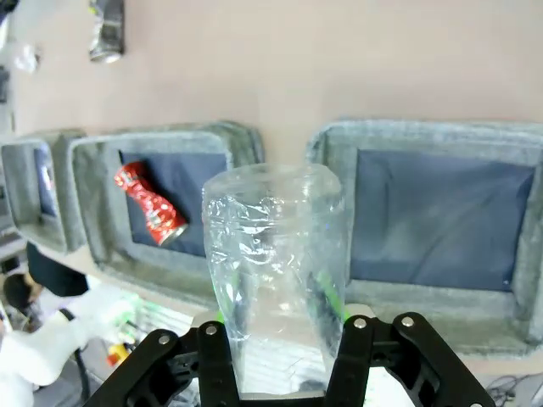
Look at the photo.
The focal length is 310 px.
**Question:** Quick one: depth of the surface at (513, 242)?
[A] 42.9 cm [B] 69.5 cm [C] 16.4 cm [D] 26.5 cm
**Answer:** D

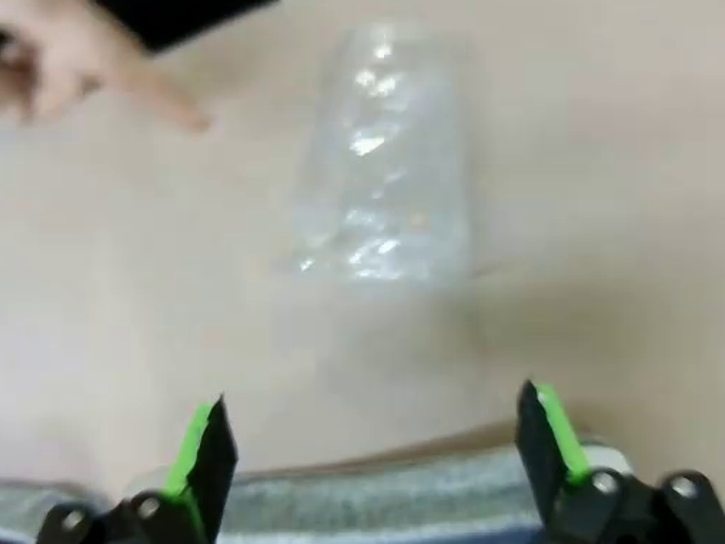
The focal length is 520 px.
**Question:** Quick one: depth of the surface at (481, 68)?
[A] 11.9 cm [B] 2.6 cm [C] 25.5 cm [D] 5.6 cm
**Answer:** C

